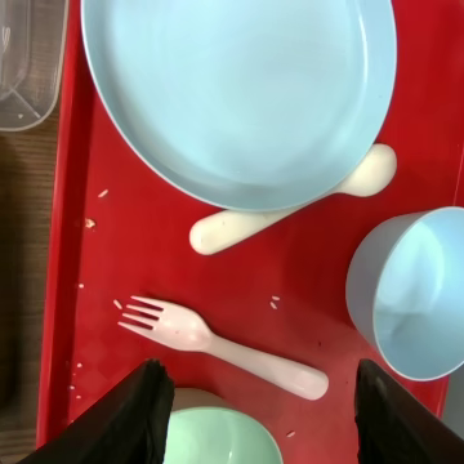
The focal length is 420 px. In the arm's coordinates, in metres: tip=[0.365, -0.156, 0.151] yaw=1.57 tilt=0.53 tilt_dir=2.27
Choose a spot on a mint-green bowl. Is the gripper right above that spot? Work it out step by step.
Mint-green bowl: at (215, 436)
Going straight down, the gripper lands at: (149, 259)
Error right in the picture ≈ 0.035 m
Error up in the picture ≈ -0.113 m
Picture right, in the arm's axes = (cos(yaw), sin(yaw)) = (cos(1.57), sin(1.57)) = (0.001, 1.000)
Picture up, in the arm's axes = (-sin(yaw), cos(yaw)) = (-1.000, 0.001)
Move = error right · picture right + error up · picture up = 0.035 · (0.001, 1.000) + (-0.113) · (-1.000, 0.001) = (0.113, 0.035) m
New position = tip + move = (0.365, -0.156) + (0.113, 0.035) = (0.478, -0.121) m
Distance to move = √(0.113² + 0.035²) = 0.118 m
Lined up (within 0.02 m)? 0.118 ≥ 0.02, so no
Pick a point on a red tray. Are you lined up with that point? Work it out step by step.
Red tray: at (129, 257)
Going straight down, the gripper lands at: (149, 259)
Error right in the picture ≈ -0.011 m
Error up in the picture ≈ 0.002 m
Picture right, in the arm's axes = (cos(yaw), sin(yaw)) = (cos(1.57), sin(1.57)) = (0.001, 1.000)
Picture up, in the arm's axes = (-sin(yaw), cos(yaw)) = (-1.000, 0.001)
Move = error right · picture right + error up · picture up = -0.011 · (0.001, 1.000) + 0.002 · (-1.000, 0.001) = (-0.002, -0.011) m
New position = tip + move = (0.365, -0.156) + (-0.002, -0.011) = (0.363, -0.167) m
Distance to move = √((-0.002)² + (-0.011)²) = 0.011 m
Lined up (within 0.02 m)? 0.011 < 0.02, so yes
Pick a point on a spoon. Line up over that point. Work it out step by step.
Spoon: at (230, 226)
Going straight down, the gripper lands at: (149, 259)
Error right in the picture ≈ 0.046 m
Error up in the picture ≈ 0.018 m
Picture right, in the arm's axes = (cos(yaw), sin(yaw)) = (cos(1.57), sin(1.57)) = (0.001, 1.000)
Picture up, in the arm's axes = (-sin(yaw), cos(yaw)) = (-1.000, 0.001)
Move = error right · picture right + error up · picture up = 0.046 · (0.001, 1.000) + 0.018 · (-1.000, 0.001) = (-0.018, 0.046) m
New position = tip + move = (0.365, -0.156) + (-0.018, 0.046) = (0.347, -0.110) m
Distance to move = √((-0.018)² + 0.046²) = 0.049 m
Lined up already (within 0.02 m)? 0.049 ≥ 0.02, so no
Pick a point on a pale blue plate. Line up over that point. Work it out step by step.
Pale blue plate: at (246, 83)
Going straight down, the gripper lands at: (149, 259)
Error right in the picture ≈ 0.058 m
Error up in the picture ≈ 0.102 m
Picture right, in the arm's axes = (cos(yaw), sin(yaw)) = (cos(1.57), sin(1.57)) = (0.001, 1.000)
Picture up, in the arm's axes = (-sin(yaw), cos(yaw)) = (-1.000, 0.001)
Move = error right · picture right + error up · picture up = 0.058 · (0.001, 1.000) + 0.102 · (-1.000, 0.001) = (-0.102, 0.058) m
New position = tip + move = (0.365, -0.156) + (-0.102, 0.058) = (0.263, -0.098) m
Distance to move = √((-0.102)² + 0.058²) = 0.117 m
Lined up already (within 0.02 m)? 0.117 ≥ 0.02, so no
